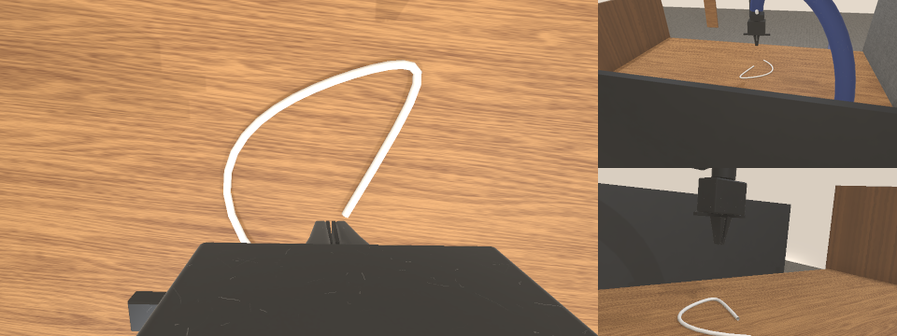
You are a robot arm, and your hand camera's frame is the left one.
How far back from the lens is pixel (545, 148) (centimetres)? It's roughly 27.4 cm from the lens.
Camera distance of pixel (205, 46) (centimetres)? Around 26.3 cm.
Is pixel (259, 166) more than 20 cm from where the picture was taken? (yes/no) Yes.
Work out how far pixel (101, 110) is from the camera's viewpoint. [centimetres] About 27.8 cm from the camera.
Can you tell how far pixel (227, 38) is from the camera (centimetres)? About 26.1 cm.
